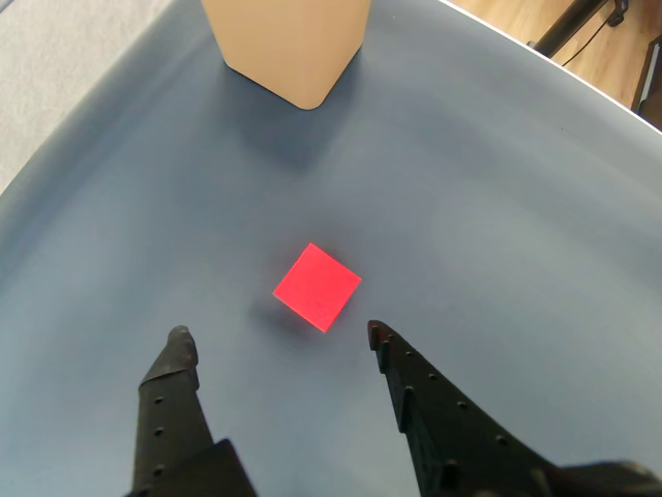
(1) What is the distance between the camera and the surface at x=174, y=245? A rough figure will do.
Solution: 7 in.
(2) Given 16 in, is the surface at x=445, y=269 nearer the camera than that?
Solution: Yes.
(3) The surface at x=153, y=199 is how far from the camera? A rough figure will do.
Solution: 7 in.
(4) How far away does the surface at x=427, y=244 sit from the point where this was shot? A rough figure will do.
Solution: 7 in.
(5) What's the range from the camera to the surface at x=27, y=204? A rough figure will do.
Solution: 7 in.
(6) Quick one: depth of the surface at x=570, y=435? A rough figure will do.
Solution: 7 in.
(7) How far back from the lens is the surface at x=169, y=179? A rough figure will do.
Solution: 7 in.
